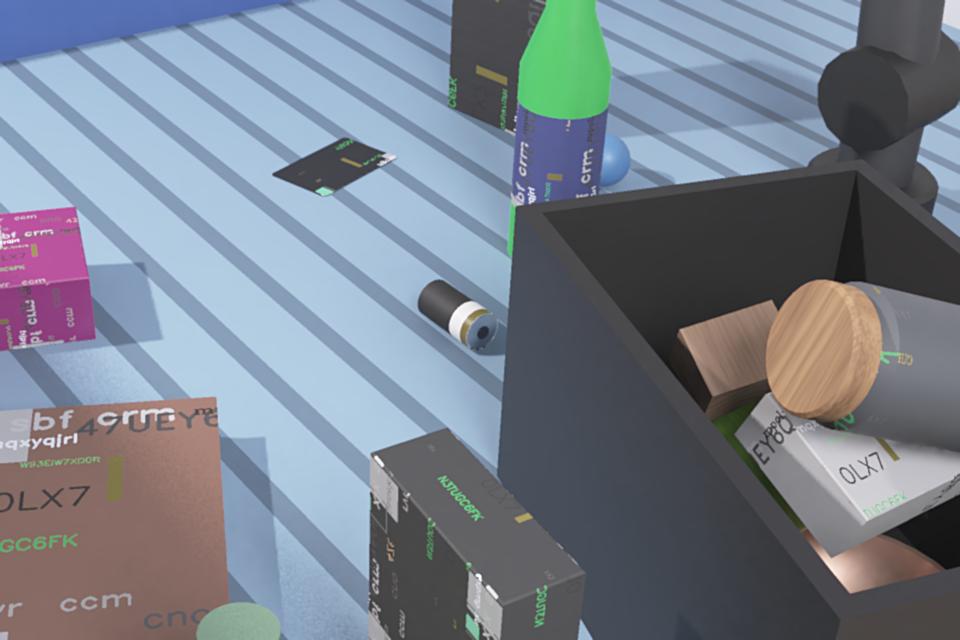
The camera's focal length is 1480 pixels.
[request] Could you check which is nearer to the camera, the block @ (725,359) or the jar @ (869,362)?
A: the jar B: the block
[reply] A
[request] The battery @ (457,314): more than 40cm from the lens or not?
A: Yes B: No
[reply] A
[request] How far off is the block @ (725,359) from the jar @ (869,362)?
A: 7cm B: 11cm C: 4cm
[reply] B
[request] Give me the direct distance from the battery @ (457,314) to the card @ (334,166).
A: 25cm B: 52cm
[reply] A
